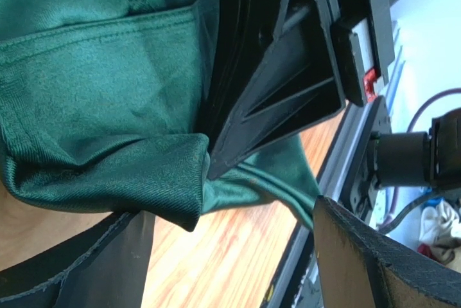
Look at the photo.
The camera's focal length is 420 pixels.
Query: Checking alignment with the green apron: does the arm go left or right?
Result: Going by the photo, left.
Query: Suppose you drive the end effector forward by 100mm. Would you still come up short of the green apron? (Y/N)
Result: N.
